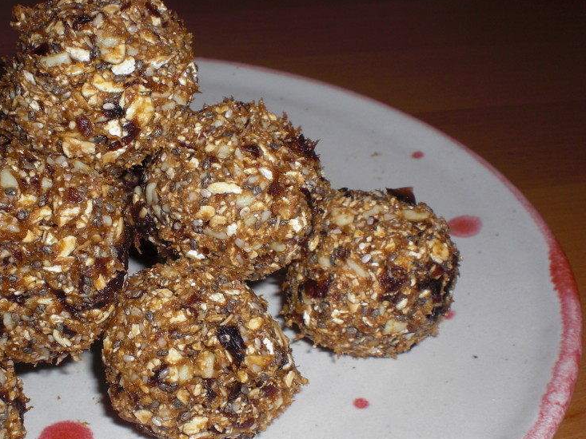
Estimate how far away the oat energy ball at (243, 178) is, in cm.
21.0
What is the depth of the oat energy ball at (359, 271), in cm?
22.0
